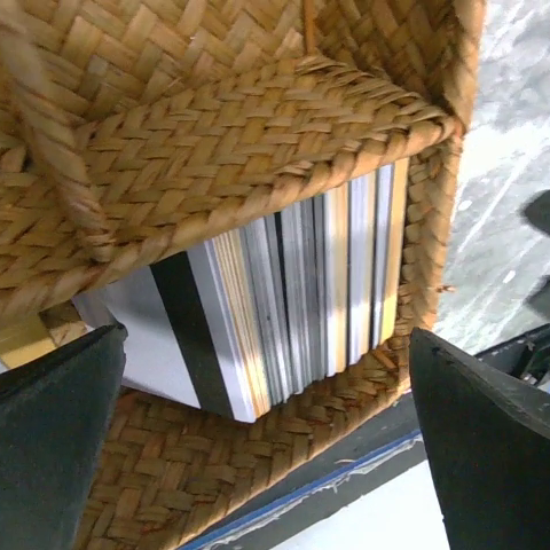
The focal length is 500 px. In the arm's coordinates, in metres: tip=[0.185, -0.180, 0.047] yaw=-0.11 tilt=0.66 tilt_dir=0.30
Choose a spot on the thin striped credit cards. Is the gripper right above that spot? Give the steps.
Thin striped credit cards: at (292, 298)
Going straight down, the gripper lands at: (263, 336)
Error right in the image ≈ 0.006 m
Error up in the image ≈ 0.016 m
Image right, in the arm's axes = (cos(yaw), sin(yaw)) = (cos(-0.11), sin(-0.11)) = (0.994, -0.110)
Image up, in the arm's axes = (-sin(yaw), cos(yaw)) = (0.110, 0.994)
Move = error right × image right + error up × image up = 0.006 × (0.994, -0.110) + 0.016 × (0.110, 0.994) = (0.008, 0.015) m
Target = tip + move = (0.185, -0.180) + (0.008, 0.015) = (0.193, -0.165) m
Length of the move = √(0.008² + 0.015²) = 0.017 m
Lined up (within 0.02 m)? 0.017 < 0.02, so yes
